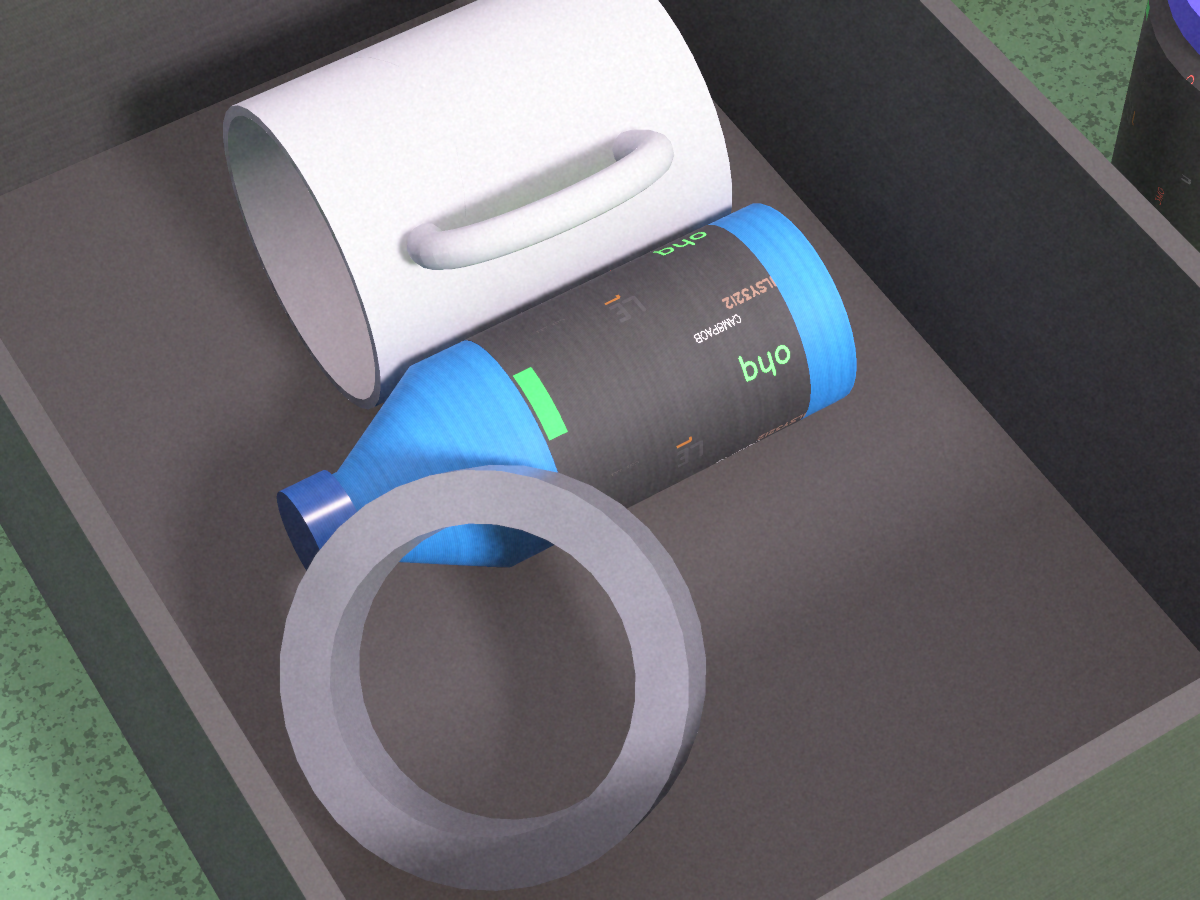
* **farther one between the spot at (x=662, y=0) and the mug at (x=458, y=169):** the spot at (x=662, y=0)
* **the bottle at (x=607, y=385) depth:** 68 centimetres
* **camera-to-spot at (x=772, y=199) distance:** 79 centimetres
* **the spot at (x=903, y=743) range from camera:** 68 centimetres
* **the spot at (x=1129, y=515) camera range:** 70 centimetres
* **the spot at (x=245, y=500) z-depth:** 73 centimetres
